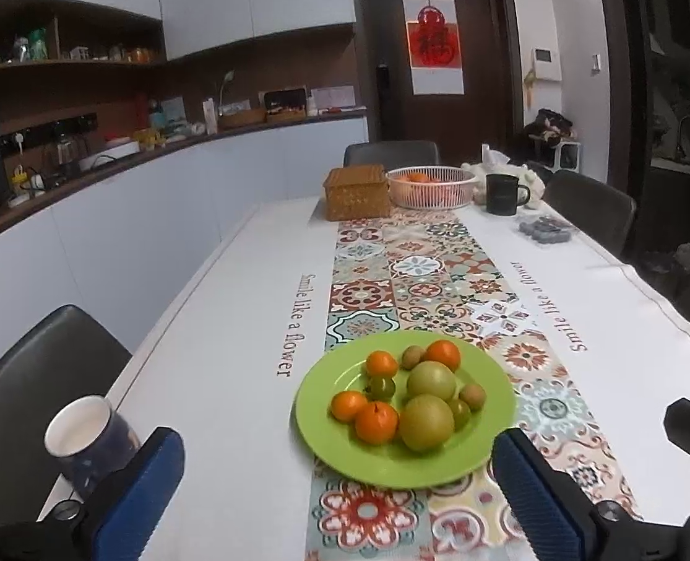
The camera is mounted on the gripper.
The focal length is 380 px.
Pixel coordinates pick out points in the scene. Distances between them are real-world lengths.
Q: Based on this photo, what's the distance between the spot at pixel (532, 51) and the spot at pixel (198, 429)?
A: 251.2 centimetres
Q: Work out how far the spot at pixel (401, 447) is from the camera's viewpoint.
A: 31.5 centimetres
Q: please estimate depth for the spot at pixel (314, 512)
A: 26.8 centimetres
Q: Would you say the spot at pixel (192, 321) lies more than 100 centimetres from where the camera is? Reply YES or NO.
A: NO
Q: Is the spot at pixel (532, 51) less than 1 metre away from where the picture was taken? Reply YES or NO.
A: NO
